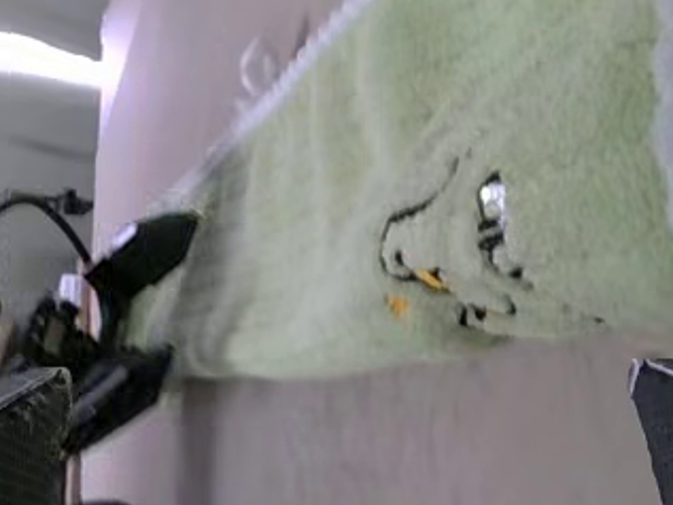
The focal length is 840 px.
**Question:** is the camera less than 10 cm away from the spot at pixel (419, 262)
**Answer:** No

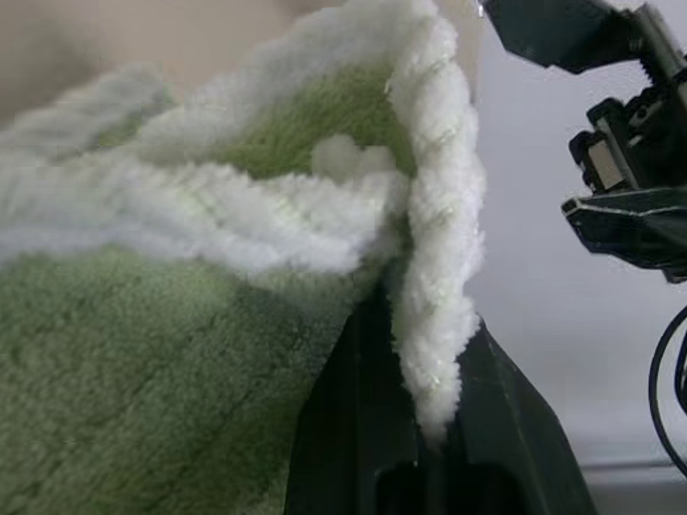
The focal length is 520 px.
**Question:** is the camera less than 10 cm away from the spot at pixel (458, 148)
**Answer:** Yes

